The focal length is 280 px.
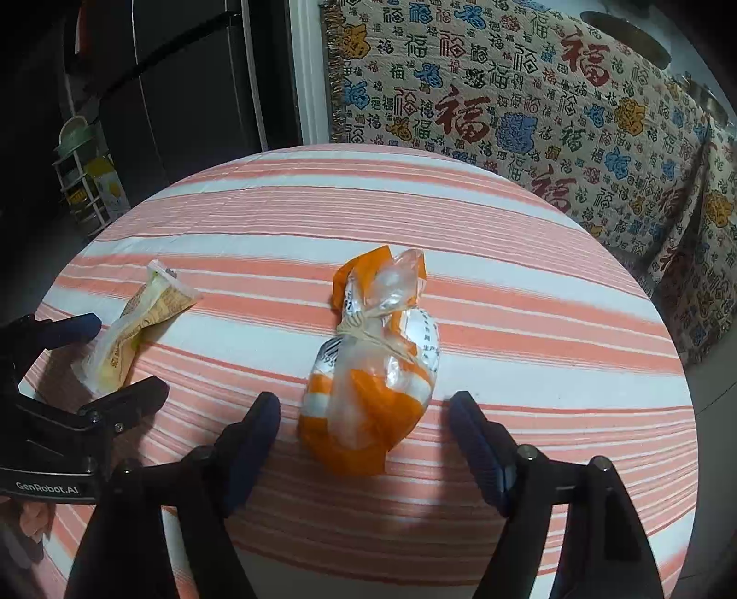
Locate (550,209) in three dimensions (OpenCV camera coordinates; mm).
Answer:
(198, -114, 236)

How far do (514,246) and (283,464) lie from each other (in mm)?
208

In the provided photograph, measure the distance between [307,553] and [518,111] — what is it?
2.230 feet

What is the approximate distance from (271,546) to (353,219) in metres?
0.211

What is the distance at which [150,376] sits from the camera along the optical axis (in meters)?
0.124

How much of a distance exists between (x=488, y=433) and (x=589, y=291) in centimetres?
16.2

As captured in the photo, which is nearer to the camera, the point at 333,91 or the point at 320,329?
the point at 320,329

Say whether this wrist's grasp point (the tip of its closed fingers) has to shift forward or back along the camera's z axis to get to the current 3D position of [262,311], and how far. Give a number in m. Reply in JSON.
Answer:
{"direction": "forward", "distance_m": 0.023}

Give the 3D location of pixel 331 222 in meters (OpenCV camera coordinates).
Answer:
(-0.024, -0.072, 0.206)

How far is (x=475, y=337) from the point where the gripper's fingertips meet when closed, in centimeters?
6.4

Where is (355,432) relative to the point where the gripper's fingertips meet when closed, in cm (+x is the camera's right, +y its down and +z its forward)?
(-0.4, -0.2, -4.9)

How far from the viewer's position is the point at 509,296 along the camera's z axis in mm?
158

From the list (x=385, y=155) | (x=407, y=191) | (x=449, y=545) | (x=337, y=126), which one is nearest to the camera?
(x=449, y=545)

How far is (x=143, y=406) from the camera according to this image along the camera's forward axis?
0.097 m

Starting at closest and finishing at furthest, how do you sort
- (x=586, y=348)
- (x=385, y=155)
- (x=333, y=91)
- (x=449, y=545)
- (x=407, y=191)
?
(x=449, y=545)
(x=586, y=348)
(x=407, y=191)
(x=385, y=155)
(x=333, y=91)

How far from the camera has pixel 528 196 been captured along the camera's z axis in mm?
250

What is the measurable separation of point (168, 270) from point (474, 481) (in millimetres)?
237

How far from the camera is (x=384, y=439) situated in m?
0.083

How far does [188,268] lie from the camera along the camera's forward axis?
17.8cm

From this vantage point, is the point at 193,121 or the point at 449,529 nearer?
the point at 449,529

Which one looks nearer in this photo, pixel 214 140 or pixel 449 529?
pixel 449 529

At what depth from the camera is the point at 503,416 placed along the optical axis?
113mm

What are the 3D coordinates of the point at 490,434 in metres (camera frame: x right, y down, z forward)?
(0.042, 0.038, 0.081)

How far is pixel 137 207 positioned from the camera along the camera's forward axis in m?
0.264

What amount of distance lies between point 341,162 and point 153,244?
0.216 m

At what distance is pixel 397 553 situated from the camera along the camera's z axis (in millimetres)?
79

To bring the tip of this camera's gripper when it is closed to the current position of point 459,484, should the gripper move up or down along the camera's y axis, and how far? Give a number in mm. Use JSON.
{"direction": "down", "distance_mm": 31}
